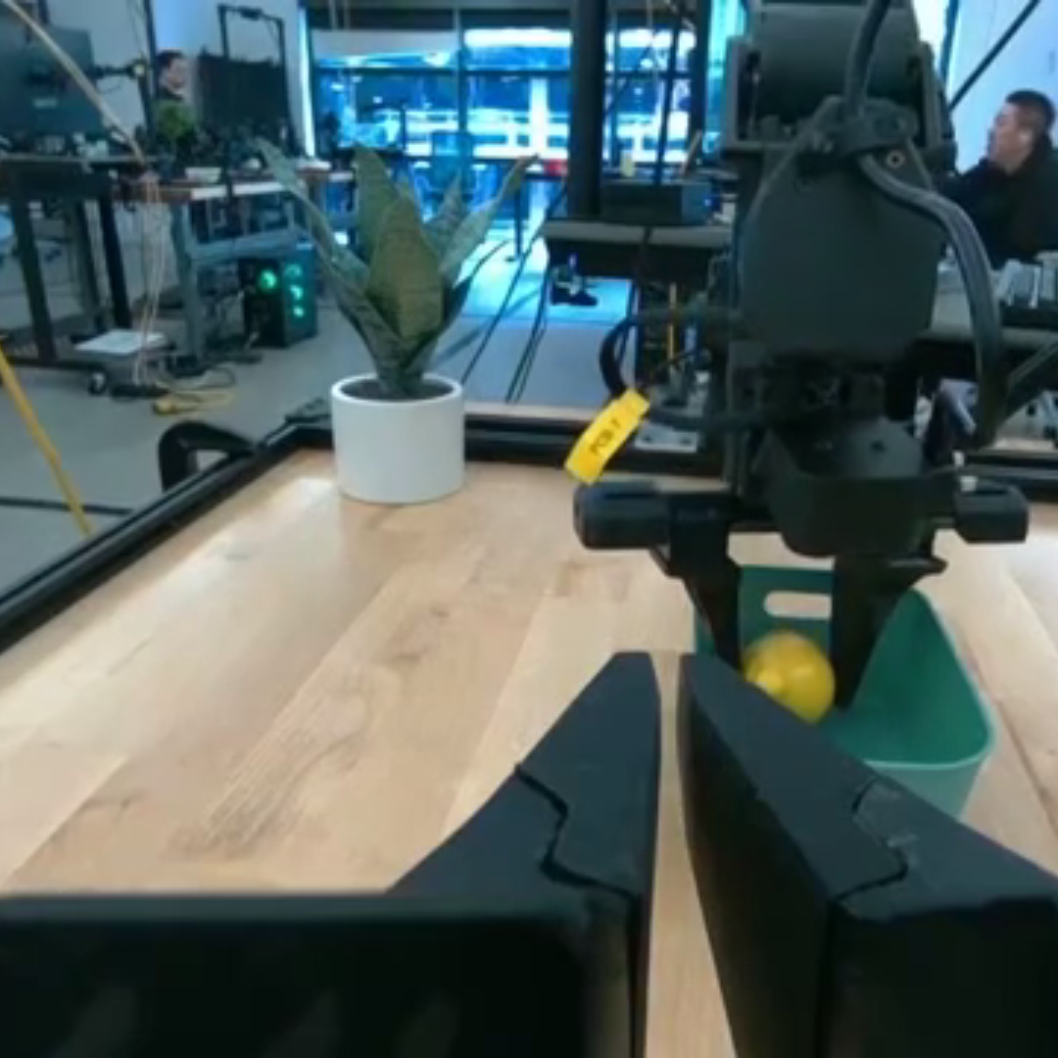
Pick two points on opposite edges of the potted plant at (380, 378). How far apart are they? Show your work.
Physical span: about 21.3 cm
Endpoints: (372, 501), (394, 184)
Apparent span = sqrt((394 - 372)^2 + (501 - 184)^2) = 318 px
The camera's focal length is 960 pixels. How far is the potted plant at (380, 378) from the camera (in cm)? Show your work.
Depth = focal length * physical span / apparent span = 960 * 21.3 / 318 = 64.3 cm
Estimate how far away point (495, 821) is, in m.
0.067
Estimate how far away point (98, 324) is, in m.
4.374
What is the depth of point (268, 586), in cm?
54.5
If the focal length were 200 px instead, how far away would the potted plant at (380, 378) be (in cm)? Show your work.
Depth = focal length * physical span / apparent span = 200 * 21.3 / 318 = 13.4 cm
